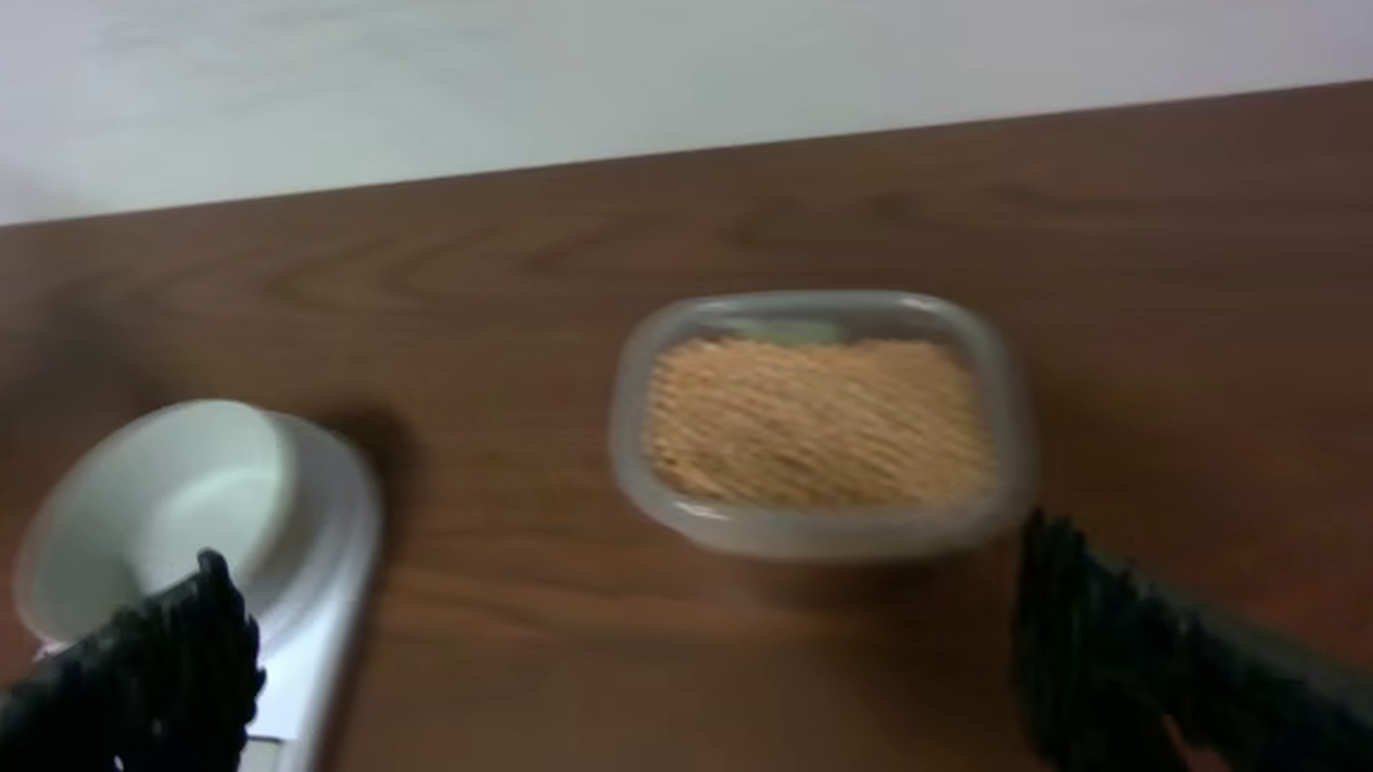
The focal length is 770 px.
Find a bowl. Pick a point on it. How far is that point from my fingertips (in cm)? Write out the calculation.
Where the fingertips would meet: pixel (608, 623), depth ≈ 9.5 cm
Bowl: pixel (804, 317), depth ≈ 35.9 cm
Ahead = object depth - fingertip depth = 35.9 - 9.5 = 26.4 cm
Right of the fingertips ≈ 9.0 cm
Down from the fingertips ≈ -4.6 cm
Distance = √(ahead² + right² + down²) = √(26.4² + 9.0² + (-4.6)²) = 28.3 cm
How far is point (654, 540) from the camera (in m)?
0.37
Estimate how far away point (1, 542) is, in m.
0.45
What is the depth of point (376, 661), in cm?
35.9
